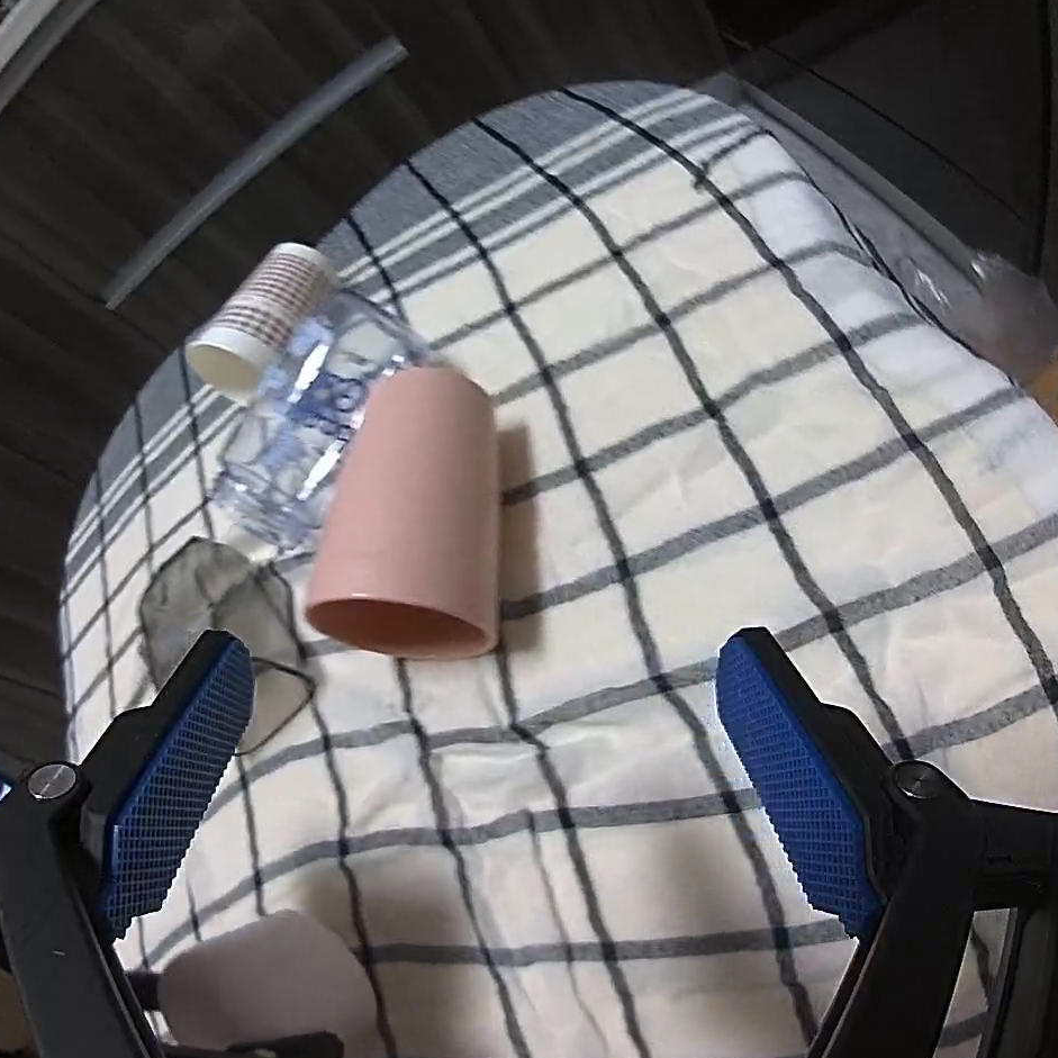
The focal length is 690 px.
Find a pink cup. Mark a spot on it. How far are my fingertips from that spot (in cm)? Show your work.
Where the fingertips would meet: pixel (489, 643), depth ≈ 12.9 cm
Pink cup: pixel (407, 551), depth ≈ 23.8 cm
Ahead = object depth - fingertip depth = 23.8 - 12.9 = 10.9 cm
Right of the fingertips ≈ -2.7 cm
Down from the fingertips ≈ -0.2 cm
Straight-line distance = √(ahead² + right² + down²) = √(10.9² + (-2.7)² + (-0.2)²) = 11.2 cm
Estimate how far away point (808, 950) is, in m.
0.158
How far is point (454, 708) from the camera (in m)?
0.270
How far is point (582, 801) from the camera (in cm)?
22.4
